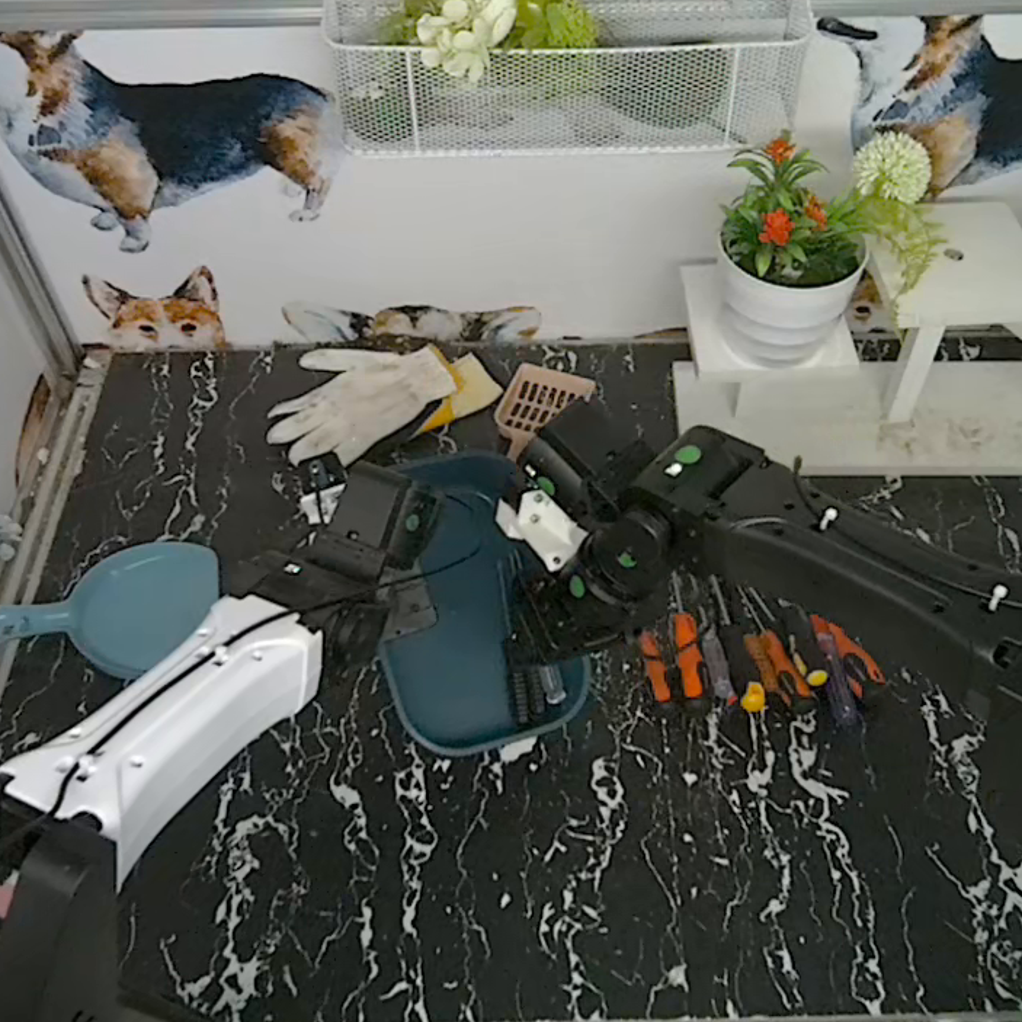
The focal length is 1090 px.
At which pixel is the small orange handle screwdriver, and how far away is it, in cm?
(779, 654), 96.7 cm
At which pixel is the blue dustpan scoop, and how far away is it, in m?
(114, 609), 1.029 m
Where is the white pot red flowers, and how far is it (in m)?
(791, 256), 0.889 m
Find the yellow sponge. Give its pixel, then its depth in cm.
(474, 384), 119.1 cm
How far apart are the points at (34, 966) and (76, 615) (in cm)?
62.7
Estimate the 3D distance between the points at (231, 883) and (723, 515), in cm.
53.1
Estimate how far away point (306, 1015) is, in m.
0.798
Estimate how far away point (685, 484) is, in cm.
63.4
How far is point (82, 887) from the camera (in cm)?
42.3
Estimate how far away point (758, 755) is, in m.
0.926
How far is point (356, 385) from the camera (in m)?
1.180
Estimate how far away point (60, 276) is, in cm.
119.0
